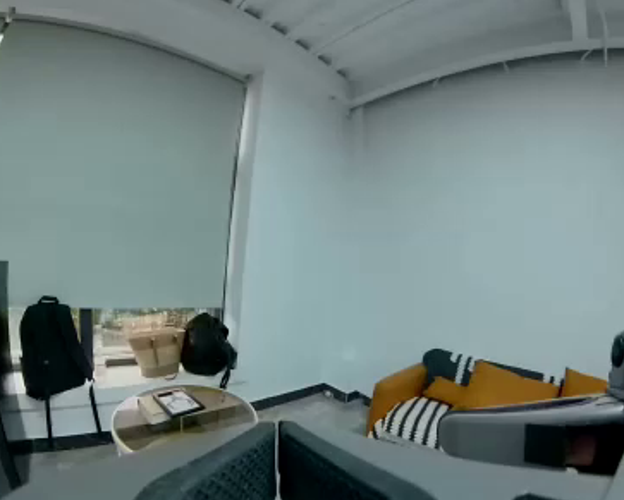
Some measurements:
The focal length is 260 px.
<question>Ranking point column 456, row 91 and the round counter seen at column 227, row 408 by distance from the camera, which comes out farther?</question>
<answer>point column 456, row 91</answer>
